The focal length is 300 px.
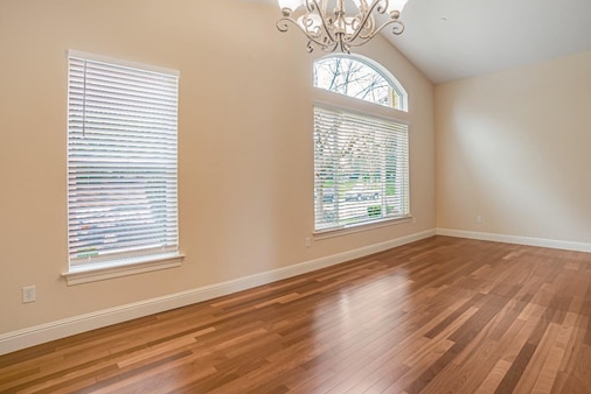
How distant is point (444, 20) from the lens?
411cm

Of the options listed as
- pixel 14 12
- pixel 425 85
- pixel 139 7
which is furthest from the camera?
pixel 425 85

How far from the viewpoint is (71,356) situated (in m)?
2.23

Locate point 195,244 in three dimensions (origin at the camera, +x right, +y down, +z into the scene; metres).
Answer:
(-0.93, 0.43, 2.98)

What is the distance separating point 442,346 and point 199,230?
224cm

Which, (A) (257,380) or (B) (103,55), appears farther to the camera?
(B) (103,55)

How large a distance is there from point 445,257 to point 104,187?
14.0 ft

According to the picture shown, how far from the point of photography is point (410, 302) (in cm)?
286

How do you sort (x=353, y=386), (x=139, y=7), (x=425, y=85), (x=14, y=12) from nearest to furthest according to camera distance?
(x=353, y=386), (x=14, y=12), (x=139, y=7), (x=425, y=85)

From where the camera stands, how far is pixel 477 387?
170 cm

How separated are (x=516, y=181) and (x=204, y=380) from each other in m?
5.52

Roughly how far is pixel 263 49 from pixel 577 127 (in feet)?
16.0

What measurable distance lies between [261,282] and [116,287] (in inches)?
53.3

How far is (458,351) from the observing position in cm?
205

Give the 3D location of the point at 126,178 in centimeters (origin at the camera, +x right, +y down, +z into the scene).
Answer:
(-140, -16, 264)

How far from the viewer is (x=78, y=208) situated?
247cm

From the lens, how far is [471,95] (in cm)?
546

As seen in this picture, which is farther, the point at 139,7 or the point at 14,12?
the point at 139,7

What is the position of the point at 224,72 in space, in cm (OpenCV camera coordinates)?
(-71, -127, 306)

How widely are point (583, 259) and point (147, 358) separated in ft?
17.6

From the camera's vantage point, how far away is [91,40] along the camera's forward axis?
2.42 metres

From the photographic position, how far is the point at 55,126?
92.0 inches

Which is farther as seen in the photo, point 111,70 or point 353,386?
point 111,70
